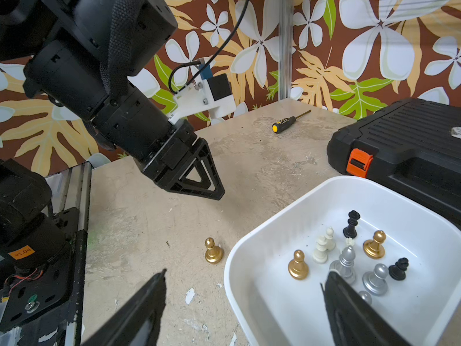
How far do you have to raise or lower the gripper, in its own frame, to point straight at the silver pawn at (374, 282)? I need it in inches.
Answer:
down: 4.8 inches
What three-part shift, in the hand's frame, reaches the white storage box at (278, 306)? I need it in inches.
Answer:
right: 1.6 inches; down: 5.9 inches; forward: 3.1 inches
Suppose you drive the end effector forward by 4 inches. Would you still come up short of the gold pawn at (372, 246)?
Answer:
yes
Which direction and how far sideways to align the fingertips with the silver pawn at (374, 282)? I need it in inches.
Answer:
right: 6.0 inches
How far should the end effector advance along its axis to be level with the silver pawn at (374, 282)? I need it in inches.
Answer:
3.5 inches
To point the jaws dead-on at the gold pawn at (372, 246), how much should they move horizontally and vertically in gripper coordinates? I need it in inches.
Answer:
right: 6.7 inches; down: 4.4 inches
